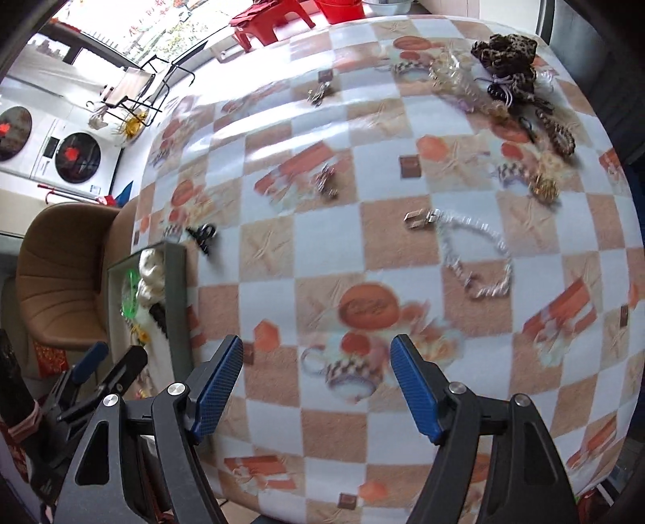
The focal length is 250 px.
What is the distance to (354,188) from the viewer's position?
22.2 cm

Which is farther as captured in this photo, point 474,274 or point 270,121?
point 270,121

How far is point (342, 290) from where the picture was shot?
21.7 cm

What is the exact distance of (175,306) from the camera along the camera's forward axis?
0.264 metres

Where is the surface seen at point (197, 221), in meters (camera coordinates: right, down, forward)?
(-0.155, -0.070, 0.292)

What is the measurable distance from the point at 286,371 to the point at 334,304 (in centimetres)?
8.2

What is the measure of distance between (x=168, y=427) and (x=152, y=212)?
1.293 feet

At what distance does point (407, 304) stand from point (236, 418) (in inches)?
8.91

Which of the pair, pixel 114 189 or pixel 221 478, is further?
pixel 114 189

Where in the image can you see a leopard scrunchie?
[508,53]

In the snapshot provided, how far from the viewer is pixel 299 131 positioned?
0.251 metres

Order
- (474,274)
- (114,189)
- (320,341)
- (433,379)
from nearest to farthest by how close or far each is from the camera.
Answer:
(433,379), (474,274), (320,341), (114,189)

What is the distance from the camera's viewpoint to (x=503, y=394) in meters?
0.154

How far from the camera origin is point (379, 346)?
20.1 cm

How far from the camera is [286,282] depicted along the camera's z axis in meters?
0.237

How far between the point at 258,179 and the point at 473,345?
0.274m

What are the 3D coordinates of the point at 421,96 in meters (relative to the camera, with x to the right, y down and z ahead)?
(0.117, -0.199, 0.204)

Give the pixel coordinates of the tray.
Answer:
(177,298)

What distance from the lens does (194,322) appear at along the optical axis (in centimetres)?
27.7

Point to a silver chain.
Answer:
(475, 258)
